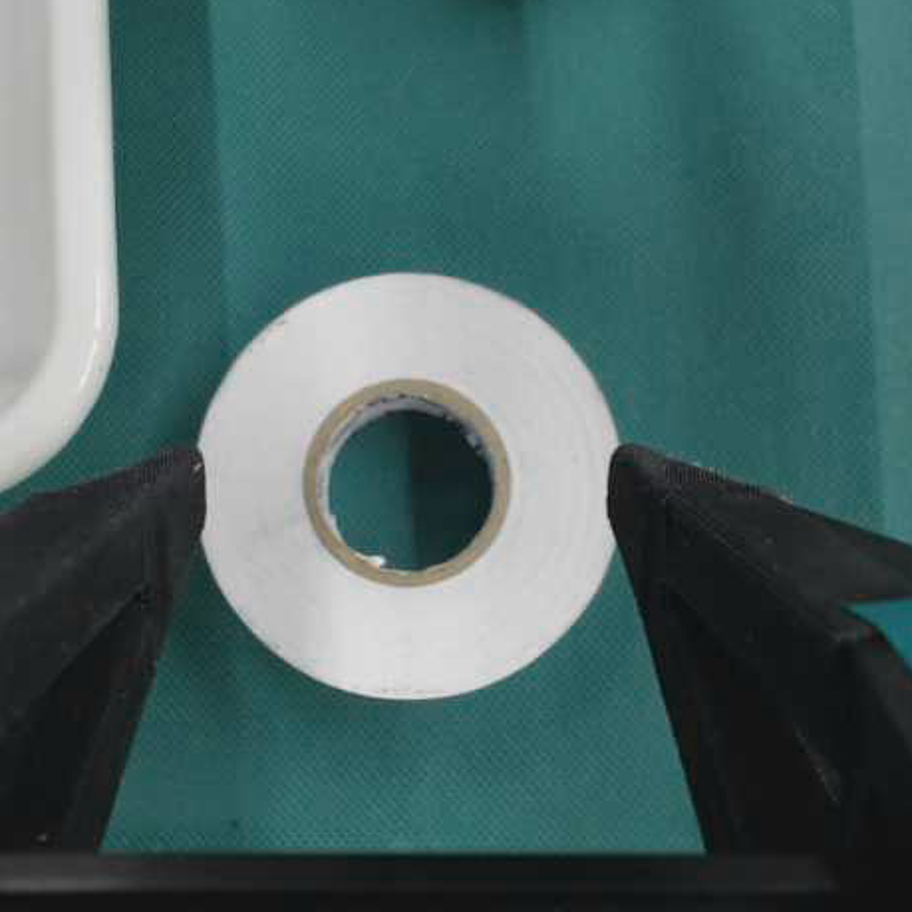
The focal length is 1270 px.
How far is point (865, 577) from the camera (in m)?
0.109
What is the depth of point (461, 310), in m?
0.226
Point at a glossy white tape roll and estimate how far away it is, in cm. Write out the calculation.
Pixel: (372, 346)
Edges: (409, 275), (409, 698)
Size in pixels = 698 - 275 = 423 px
Actual size ~ 7.4 cm
Depth = focal length * actual size / size in pixels = 1270 * 7.4 / 423 = 22.2 cm
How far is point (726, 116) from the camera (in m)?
0.249
